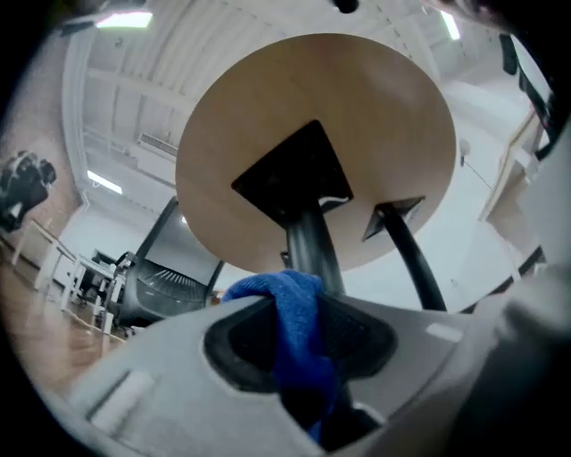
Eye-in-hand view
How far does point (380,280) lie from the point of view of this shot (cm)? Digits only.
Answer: 126.8
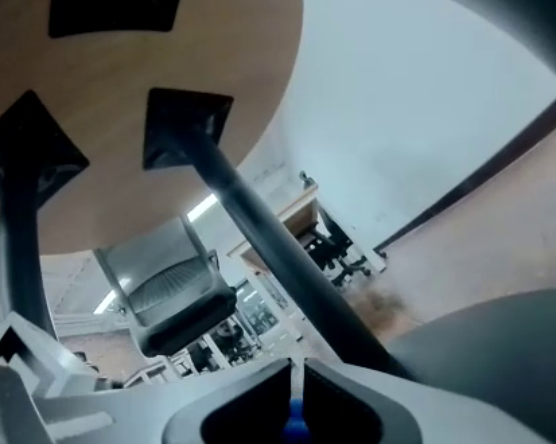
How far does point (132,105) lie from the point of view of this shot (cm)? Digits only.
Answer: 37.0
